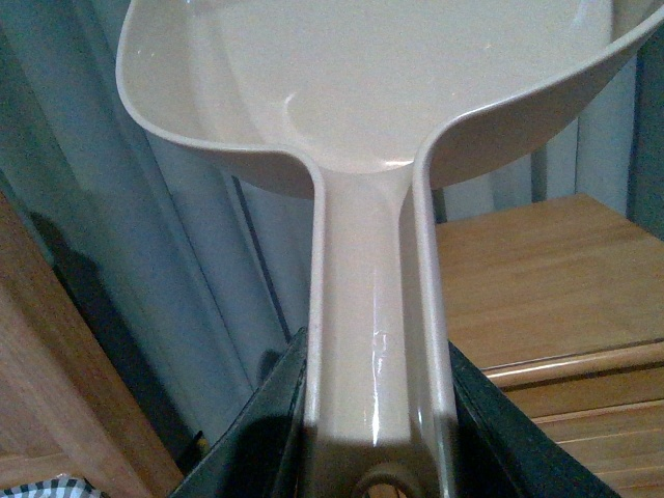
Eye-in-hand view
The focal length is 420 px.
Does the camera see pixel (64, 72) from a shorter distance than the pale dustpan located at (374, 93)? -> no
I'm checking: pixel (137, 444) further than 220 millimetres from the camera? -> yes
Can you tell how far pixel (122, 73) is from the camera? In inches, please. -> 6.4 inches
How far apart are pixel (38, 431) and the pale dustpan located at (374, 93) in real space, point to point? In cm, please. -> 49.5 centimetres
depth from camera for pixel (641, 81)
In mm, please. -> 664 millimetres
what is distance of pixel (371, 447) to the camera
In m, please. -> 0.078 metres
